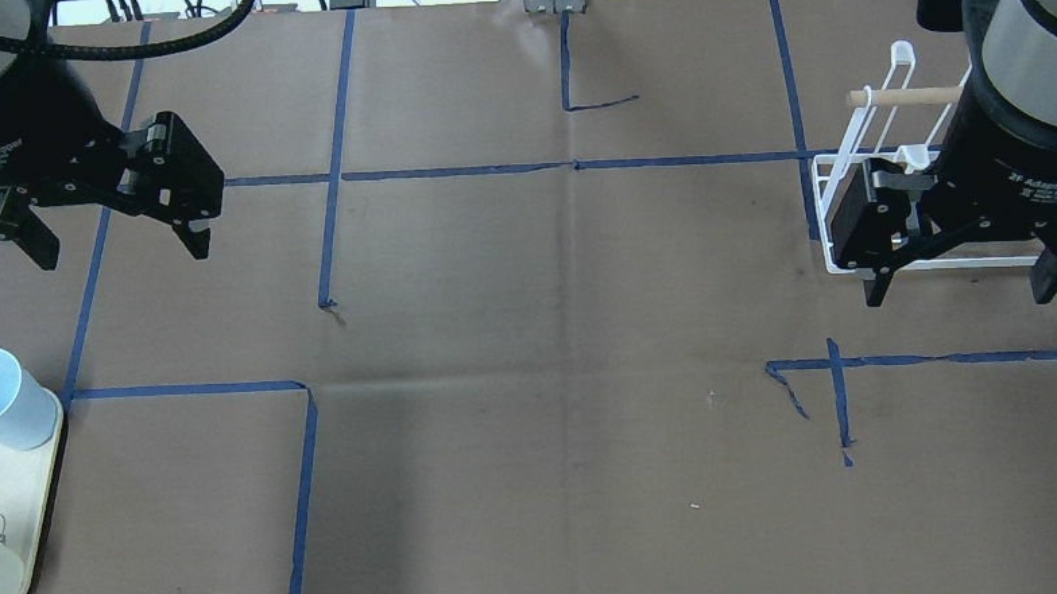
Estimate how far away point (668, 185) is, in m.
0.97
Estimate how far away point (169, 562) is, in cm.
82.9
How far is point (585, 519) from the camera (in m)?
0.83
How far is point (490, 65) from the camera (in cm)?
104.4
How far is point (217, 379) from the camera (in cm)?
90.3
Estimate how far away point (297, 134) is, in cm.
102.7
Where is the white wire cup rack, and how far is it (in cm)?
(895, 125), 97.5 cm
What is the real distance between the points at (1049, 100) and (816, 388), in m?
0.52
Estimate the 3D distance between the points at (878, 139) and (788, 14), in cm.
20.8
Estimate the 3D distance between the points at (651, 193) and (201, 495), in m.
0.52
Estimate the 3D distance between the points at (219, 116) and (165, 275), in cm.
20.6
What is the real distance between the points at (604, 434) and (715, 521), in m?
0.13
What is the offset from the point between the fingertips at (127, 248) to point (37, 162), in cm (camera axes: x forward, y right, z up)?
-12.7, 1.5, 2.1
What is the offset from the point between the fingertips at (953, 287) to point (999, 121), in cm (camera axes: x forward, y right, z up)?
-14.7, -4.4, 5.3
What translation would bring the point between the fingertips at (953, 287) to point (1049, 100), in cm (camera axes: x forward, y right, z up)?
-17.8, -4.0, 5.2
